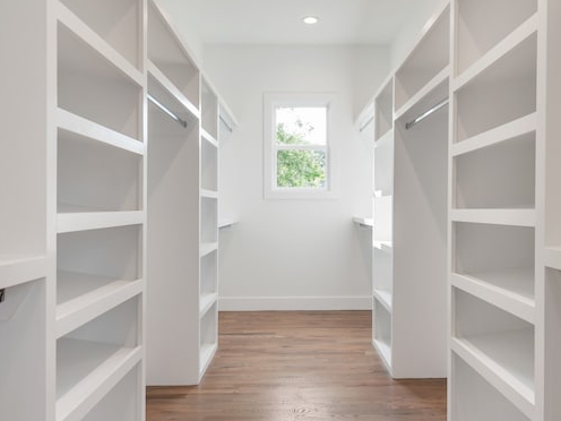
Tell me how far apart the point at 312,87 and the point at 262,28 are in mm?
757

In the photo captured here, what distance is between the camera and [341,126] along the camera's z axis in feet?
14.8

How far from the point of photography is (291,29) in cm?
411

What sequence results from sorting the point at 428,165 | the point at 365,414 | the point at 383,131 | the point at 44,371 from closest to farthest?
the point at 44,371 < the point at 365,414 < the point at 428,165 < the point at 383,131

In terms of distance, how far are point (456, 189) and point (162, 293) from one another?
1.74 m

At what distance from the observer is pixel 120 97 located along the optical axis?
1.51 meters

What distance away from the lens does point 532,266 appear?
172cm

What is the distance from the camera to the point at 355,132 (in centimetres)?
450

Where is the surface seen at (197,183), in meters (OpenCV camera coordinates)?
(-0.47, -0.15, 2.61)

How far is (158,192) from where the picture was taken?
2622mm

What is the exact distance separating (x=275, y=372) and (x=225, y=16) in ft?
9.45

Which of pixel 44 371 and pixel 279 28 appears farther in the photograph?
pixel 279 28

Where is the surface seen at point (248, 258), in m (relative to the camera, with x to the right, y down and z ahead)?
(-0.32, 0.48, 4.56)

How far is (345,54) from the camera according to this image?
14.7 ft

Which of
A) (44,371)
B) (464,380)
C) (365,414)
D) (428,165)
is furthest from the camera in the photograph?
(428,165)

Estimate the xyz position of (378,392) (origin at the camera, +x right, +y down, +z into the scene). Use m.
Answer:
(0.54, 1.00, 2.51)

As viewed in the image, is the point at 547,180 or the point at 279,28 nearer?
the point at 547,180

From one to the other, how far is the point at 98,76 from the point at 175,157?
1.10 meters

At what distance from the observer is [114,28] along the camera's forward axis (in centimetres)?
148

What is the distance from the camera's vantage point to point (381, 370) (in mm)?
2850

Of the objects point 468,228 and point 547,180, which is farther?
point 468,228

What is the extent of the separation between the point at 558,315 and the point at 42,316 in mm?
1117

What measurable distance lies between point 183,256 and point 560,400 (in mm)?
2005
